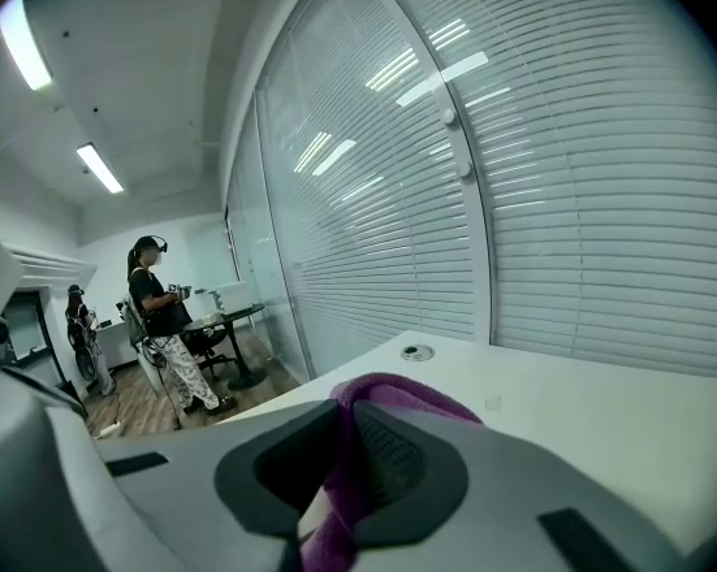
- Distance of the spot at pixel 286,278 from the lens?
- Around 47.5in
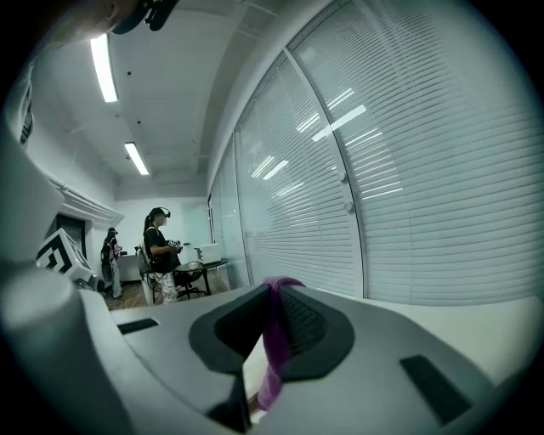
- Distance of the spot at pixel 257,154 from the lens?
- Around 38.4in
